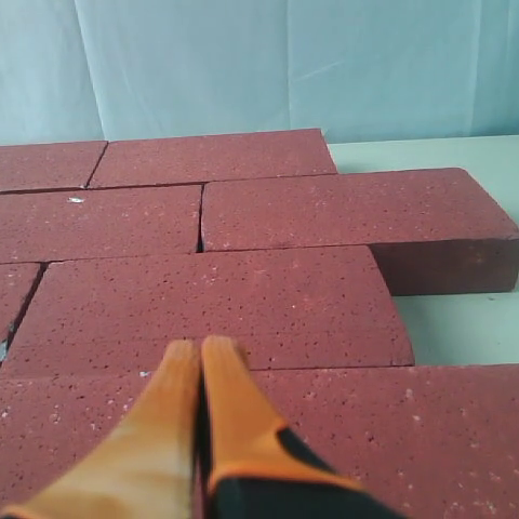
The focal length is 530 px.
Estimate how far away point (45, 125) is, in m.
0.725
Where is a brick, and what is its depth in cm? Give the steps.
Location: (439, 237)
Opposite edges: (203, 240), (517, 228)
Apparent size = sqrt((517 - 203)^2 + (240 - 228)^2) = 314 px
True size ≈ 23.2 cm
Distance from the camera = focal length * true size / apparent size = 530 * 23.2 / 314 = 39.2 cm
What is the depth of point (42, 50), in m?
0.673
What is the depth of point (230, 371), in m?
0.098
